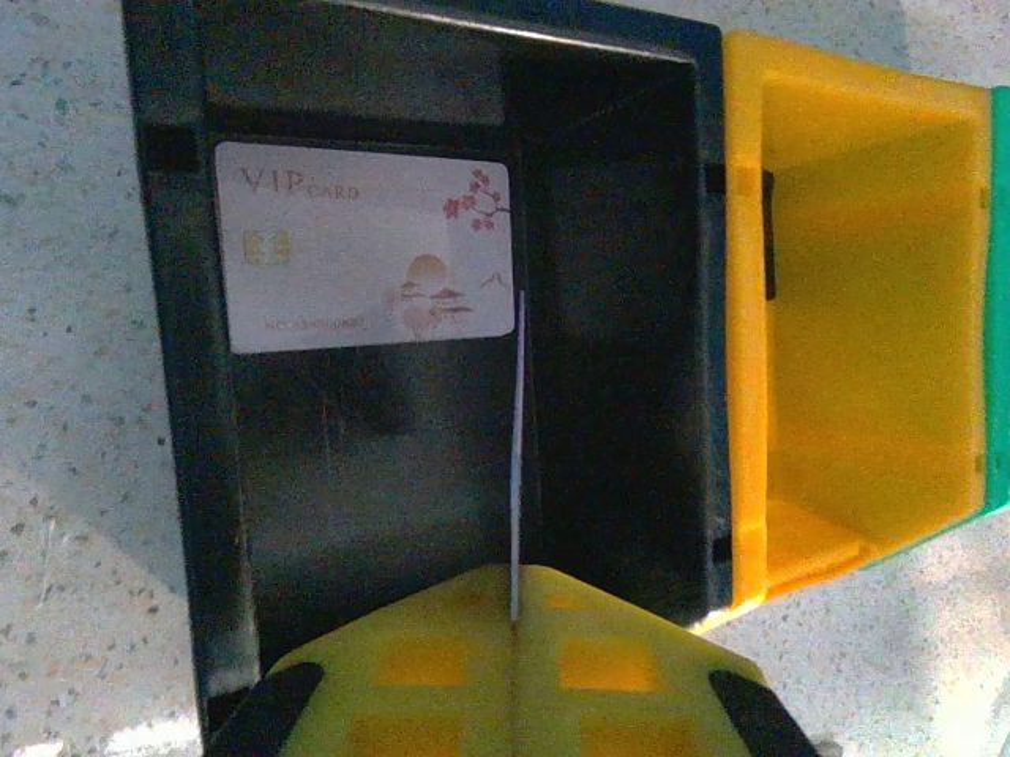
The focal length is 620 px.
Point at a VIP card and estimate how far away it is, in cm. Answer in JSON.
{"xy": [366, 245], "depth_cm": 17.5}
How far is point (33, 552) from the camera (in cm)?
15.0
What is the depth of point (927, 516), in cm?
21.7
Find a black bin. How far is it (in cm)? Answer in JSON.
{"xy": [182, 473], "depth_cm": 9.5}
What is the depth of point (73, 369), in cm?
15.1
